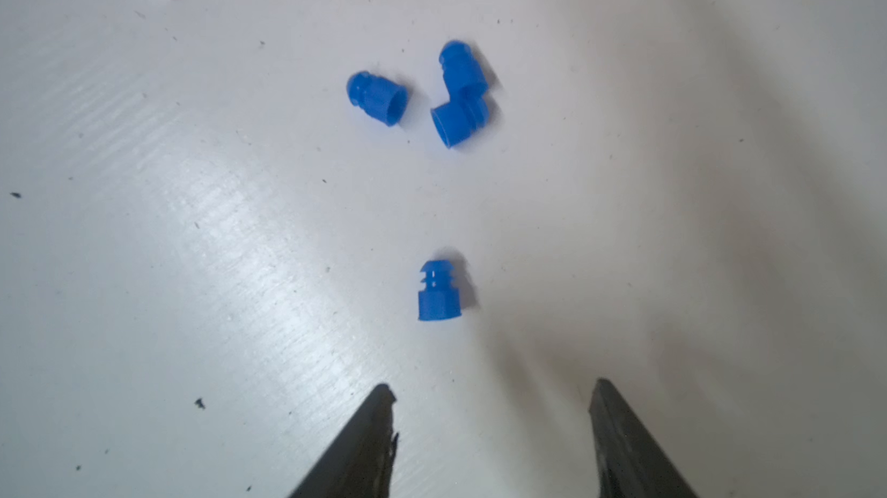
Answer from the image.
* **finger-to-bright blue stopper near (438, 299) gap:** 54 mm
